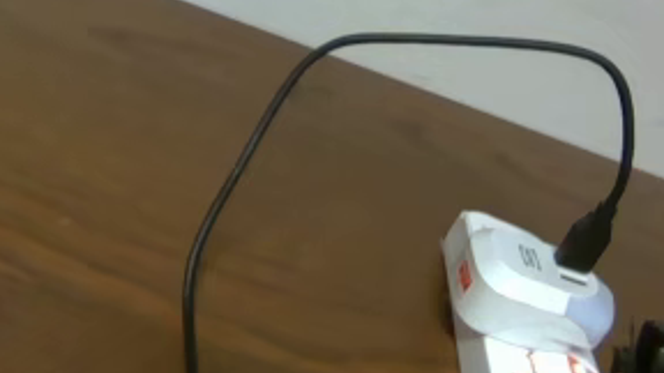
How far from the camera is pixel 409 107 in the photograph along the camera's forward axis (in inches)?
22.70

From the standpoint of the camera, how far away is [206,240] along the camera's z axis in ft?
1.20

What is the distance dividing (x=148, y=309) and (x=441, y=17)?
381mm

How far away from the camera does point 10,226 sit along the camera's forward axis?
322 millimetres

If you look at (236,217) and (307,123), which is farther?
(307,123)

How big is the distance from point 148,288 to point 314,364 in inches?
3.12

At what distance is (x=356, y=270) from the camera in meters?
0.39

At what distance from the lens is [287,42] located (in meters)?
0.59

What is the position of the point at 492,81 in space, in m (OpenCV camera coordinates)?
(0.129, -0.087, 0.633)

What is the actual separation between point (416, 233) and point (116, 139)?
0.18 metres

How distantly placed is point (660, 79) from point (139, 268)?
0.47 metres

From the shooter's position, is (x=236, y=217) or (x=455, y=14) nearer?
(x=236, y=217)

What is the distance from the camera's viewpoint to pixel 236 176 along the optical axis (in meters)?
0.41

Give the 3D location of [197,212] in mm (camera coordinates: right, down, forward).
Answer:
(-70, 14, 381)

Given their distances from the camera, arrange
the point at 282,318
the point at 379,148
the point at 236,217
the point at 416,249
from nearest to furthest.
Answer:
the point at 282,318, the point at 236,217, the point at 416,249, the point at 379,148

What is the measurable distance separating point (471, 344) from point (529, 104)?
32.4 centimetres

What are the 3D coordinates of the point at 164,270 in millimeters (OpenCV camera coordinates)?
(-77, 39, 340)

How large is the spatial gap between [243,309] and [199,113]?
0.527ft

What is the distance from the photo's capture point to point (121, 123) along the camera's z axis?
1.373ft

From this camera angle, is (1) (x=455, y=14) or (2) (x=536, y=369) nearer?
(2) (x=536, y=369)

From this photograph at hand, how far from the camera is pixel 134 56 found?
0.49 m

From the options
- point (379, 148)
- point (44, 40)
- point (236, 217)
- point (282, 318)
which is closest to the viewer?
point (282, 318)

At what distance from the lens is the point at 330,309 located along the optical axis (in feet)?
1.19
